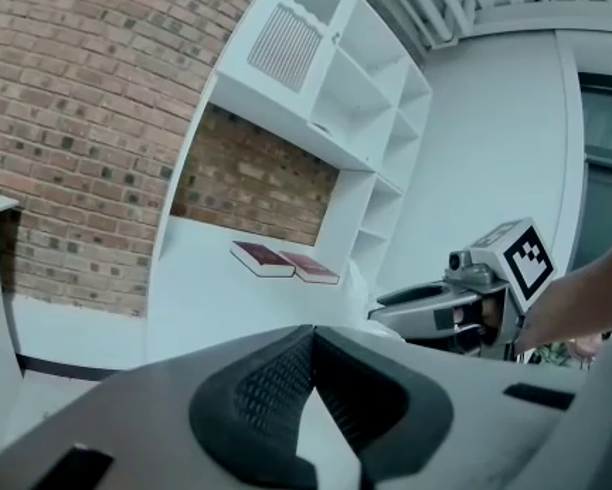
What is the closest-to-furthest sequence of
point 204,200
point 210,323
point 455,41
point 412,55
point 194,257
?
point 210,323
point 194,257
point 204,200
point 455,41
point 412,55

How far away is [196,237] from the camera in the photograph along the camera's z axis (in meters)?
0.770

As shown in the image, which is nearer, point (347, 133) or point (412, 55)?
point (347, 133)

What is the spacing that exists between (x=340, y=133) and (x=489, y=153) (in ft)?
3.027

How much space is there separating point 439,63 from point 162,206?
2173 millimetres

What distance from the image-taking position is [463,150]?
1.072 m

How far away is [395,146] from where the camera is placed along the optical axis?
1.109 metres

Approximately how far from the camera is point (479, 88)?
99.2cm

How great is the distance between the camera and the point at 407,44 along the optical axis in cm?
115.4

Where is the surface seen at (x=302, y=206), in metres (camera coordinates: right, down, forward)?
(-0.019, -0.202, 1.096)

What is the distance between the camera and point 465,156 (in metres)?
1.065

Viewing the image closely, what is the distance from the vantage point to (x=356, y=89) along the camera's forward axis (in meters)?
0.802

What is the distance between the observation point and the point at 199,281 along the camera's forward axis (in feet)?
1.691

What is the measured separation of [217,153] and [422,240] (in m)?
1.202

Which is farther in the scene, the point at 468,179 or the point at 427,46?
the point at 427,46

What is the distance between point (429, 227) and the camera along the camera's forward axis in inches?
46.64

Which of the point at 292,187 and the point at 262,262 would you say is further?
the point at 292,187

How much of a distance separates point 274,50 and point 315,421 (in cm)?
98.2

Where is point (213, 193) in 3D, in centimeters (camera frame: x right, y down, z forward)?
(-38.3, -20.7, 82.8)

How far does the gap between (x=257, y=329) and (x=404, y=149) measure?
3.844 feet

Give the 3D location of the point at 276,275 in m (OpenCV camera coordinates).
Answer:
(-0.101, 0.107, 0.746)

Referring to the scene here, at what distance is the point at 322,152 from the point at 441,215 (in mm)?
827

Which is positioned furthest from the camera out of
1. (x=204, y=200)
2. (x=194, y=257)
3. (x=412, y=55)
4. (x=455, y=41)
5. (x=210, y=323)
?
(x=412, y=55)
